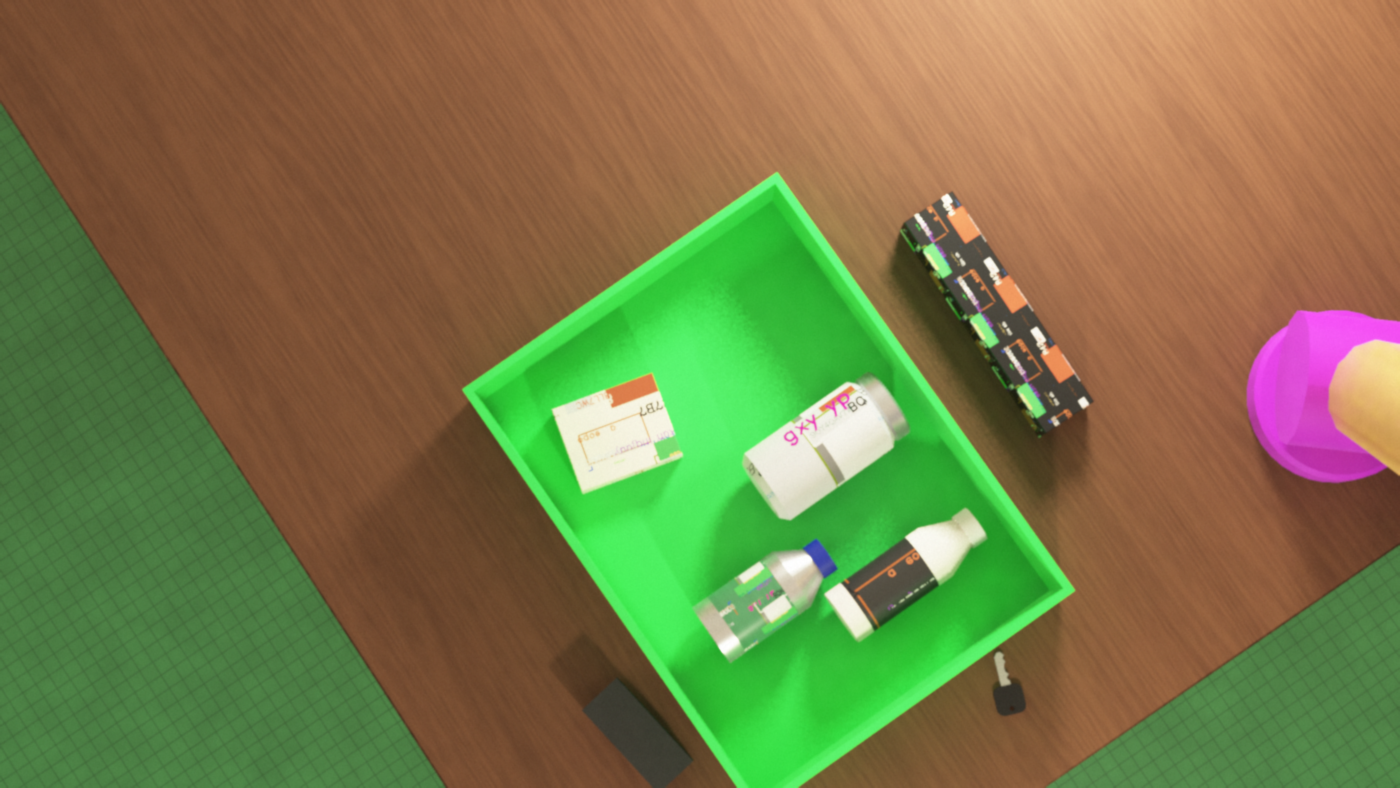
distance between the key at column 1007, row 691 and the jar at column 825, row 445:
0.25 m
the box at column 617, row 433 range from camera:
1.90 m
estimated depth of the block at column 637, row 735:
1.88 m
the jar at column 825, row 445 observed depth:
1.86 m
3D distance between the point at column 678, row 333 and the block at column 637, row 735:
0.32 m
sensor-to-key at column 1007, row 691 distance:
1.90 m
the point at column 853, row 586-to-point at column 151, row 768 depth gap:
0.93 m
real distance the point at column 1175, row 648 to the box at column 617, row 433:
0.48 m
